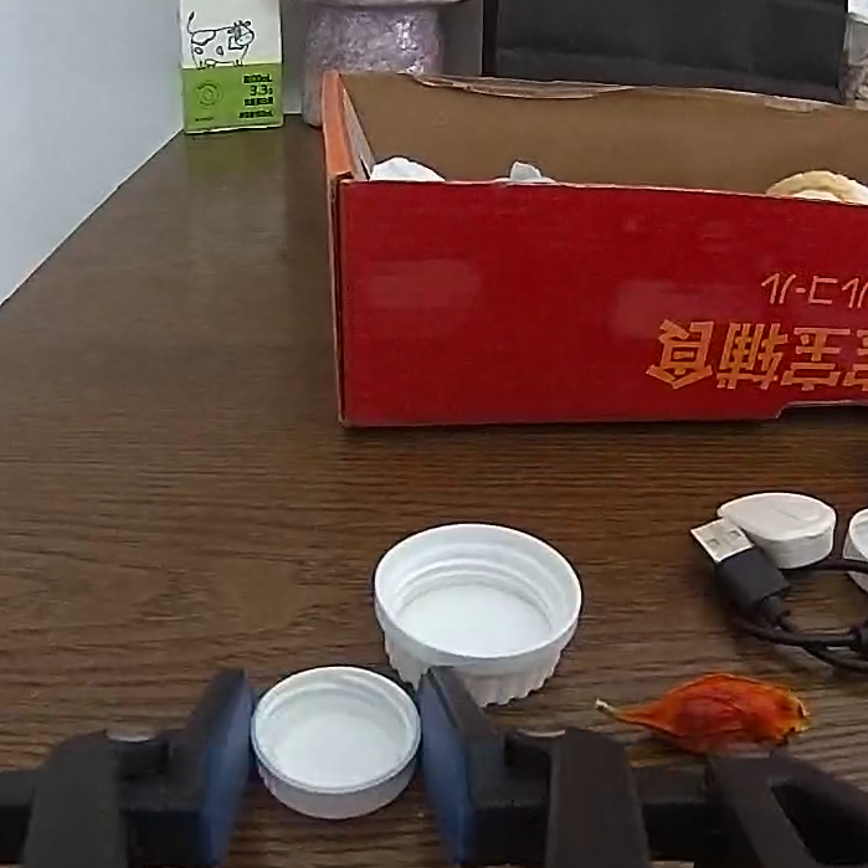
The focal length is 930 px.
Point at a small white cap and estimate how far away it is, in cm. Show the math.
Pixel: (338, 748)
Edge pixels: (336, 666), (336, 820)
Apparent span = 820 - 666 = 154 px
True span ~ 2.6 cm
Distance from the camera = focal length * true span / apparent span = 930 * 2.6 / 154 = 15.7 cm
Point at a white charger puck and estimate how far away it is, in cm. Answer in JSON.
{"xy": [782, 530], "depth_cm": 20.0}
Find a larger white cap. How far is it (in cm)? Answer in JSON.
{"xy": [478, 611], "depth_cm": 18.1}
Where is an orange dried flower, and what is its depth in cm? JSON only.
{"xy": [708, 710], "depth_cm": 15.9}
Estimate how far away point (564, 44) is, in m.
0.580
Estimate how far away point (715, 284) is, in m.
0.236
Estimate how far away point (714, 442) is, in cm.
25.9
